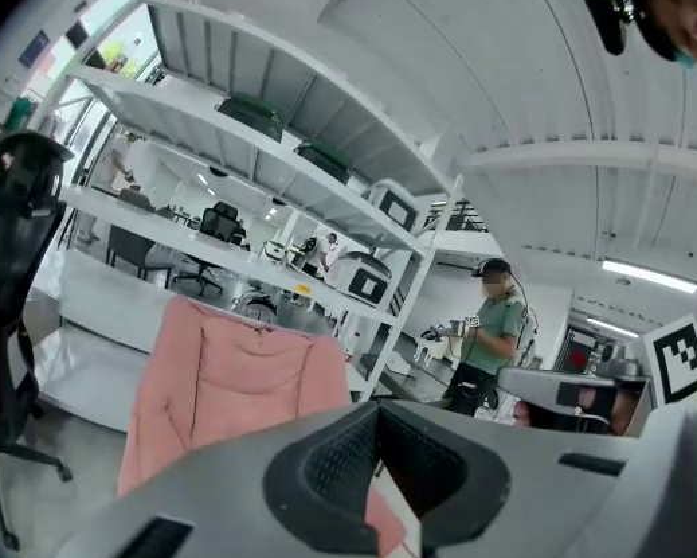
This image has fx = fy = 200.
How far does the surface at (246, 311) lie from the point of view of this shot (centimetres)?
approximately 142.6 centimetres

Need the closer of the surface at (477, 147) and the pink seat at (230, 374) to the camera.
the pink seat at (230, 374)

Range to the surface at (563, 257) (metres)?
approximately 2.484 metres

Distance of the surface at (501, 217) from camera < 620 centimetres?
yes

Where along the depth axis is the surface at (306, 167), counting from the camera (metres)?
approximately 0.733 metres

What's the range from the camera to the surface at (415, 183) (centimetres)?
approximately 125.0 centimetres

